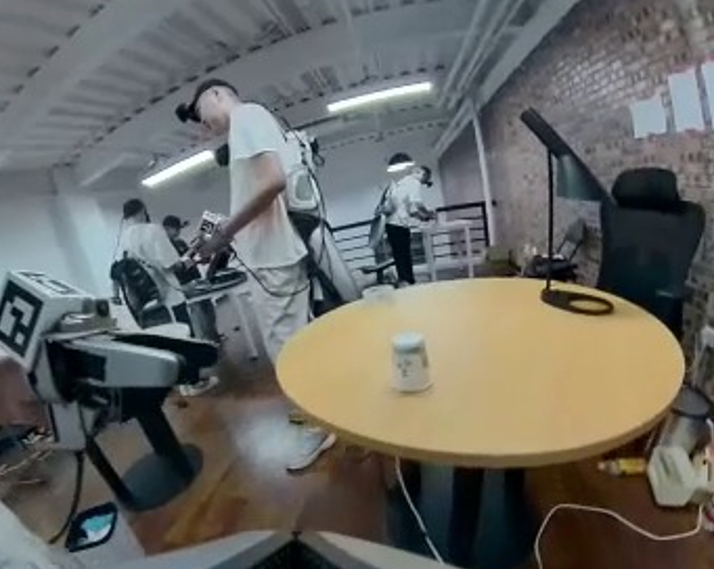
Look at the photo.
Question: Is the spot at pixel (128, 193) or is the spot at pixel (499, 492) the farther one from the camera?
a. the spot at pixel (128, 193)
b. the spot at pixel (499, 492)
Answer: a

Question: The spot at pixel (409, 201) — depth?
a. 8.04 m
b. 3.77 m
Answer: b

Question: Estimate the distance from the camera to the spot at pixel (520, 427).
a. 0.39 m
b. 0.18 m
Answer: a

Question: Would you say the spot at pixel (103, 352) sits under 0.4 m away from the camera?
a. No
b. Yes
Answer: b

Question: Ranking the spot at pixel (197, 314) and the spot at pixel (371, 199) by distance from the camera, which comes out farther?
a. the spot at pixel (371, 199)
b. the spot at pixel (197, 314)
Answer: a

